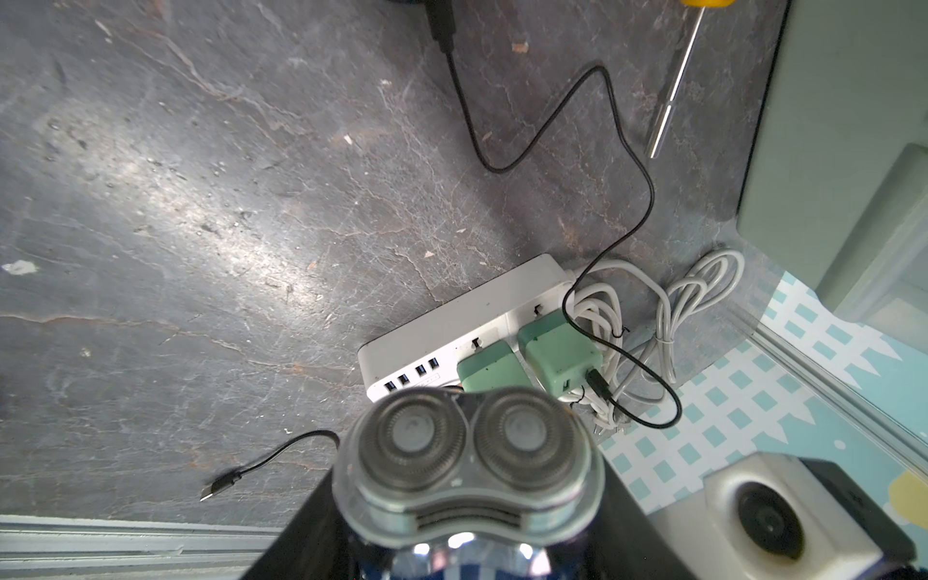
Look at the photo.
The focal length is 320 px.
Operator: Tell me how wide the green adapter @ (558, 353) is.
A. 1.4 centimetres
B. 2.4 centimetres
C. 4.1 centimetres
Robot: C.
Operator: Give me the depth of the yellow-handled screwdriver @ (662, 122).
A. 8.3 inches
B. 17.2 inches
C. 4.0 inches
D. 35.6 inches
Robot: A.
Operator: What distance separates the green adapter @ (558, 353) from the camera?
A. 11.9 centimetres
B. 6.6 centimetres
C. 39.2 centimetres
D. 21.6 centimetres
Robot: D.
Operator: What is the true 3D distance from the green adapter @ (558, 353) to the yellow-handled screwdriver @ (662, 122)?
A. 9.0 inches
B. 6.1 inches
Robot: B.
